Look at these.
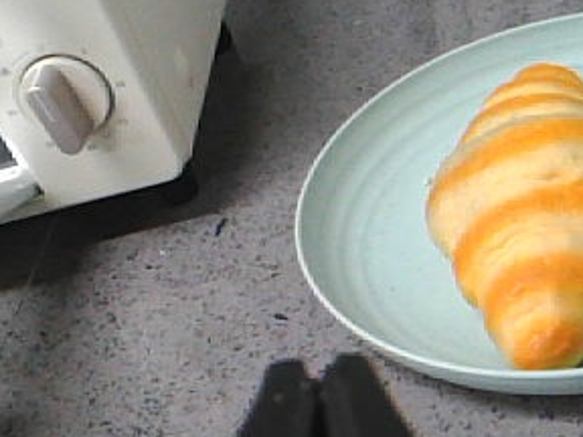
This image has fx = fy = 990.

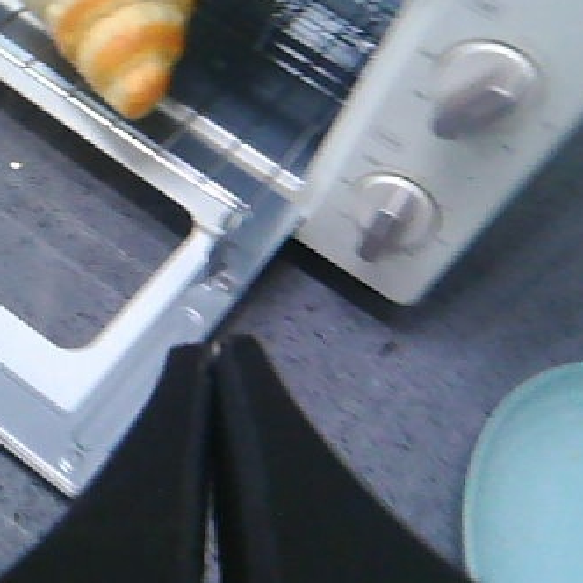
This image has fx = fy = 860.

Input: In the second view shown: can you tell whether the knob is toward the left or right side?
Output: right
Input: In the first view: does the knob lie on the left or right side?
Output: left
